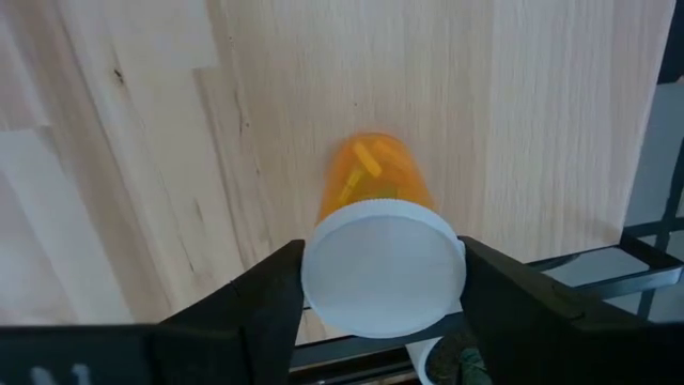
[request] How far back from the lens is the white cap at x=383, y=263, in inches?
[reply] 3.5 inches
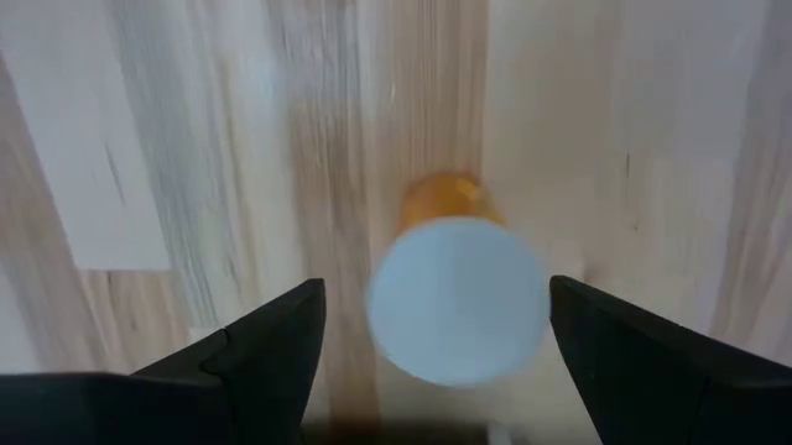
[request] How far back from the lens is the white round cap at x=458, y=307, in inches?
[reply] 3.7 inches
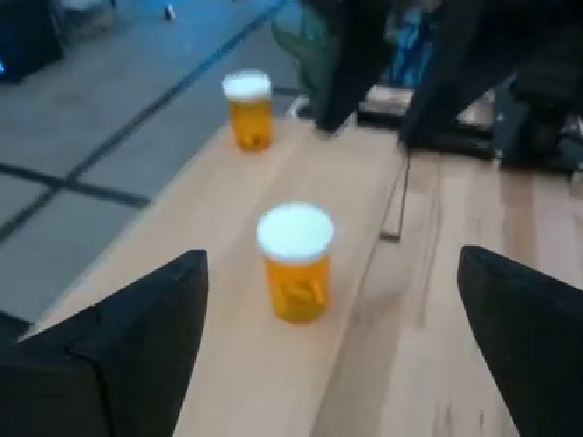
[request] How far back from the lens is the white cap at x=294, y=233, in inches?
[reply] 10.5 inches
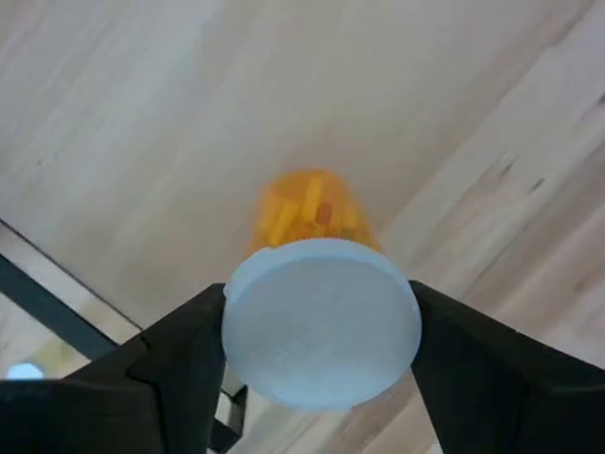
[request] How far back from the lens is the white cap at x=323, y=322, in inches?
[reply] 3.6 inches
